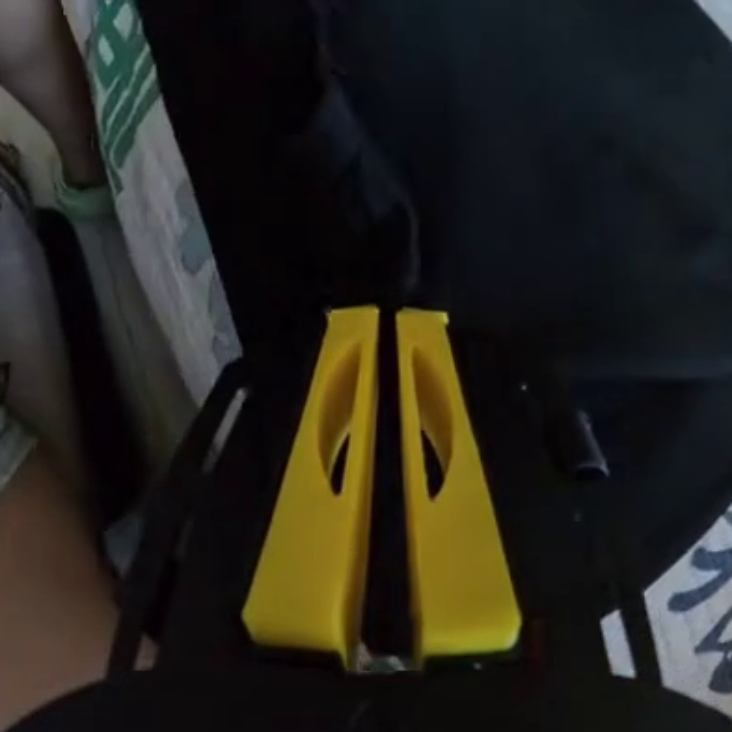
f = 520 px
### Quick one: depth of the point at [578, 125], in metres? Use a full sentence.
Relative to the camera, the point at [578, 125] sits at a depth of 0.225 metres.

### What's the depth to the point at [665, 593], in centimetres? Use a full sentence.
From the lens, the point at [665, 593] is about 18.8 centimetres away.

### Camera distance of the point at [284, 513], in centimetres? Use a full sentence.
The range from the camera to the point at [284, 513] is 7.5 centimetres.

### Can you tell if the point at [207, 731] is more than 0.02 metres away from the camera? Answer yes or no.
Yes.

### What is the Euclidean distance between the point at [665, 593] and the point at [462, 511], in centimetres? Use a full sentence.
The point at [665, 593] and the point at [462, 511] are 17.6 centimetres apart.

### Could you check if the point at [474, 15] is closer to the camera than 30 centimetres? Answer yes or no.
Yes.

